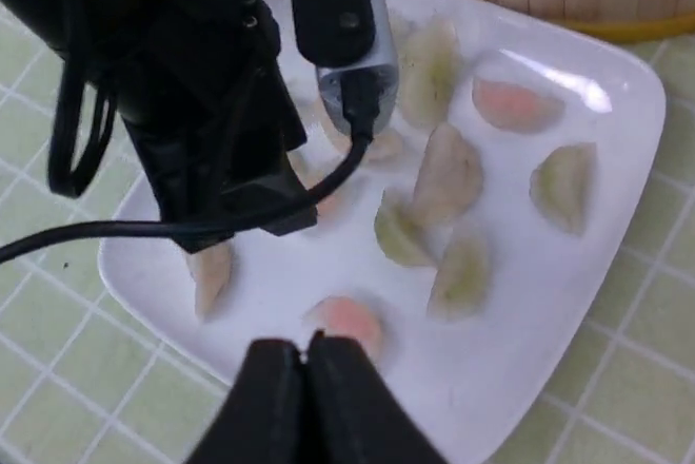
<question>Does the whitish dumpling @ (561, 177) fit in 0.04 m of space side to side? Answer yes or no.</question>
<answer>yes</answer>
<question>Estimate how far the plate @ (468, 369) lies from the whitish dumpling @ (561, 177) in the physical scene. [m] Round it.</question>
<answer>around 0.11 m</answer>
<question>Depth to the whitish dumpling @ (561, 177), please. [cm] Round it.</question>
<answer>around 47 cm</answer>
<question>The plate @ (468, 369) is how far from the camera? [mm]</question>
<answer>around 454 mm</answer>
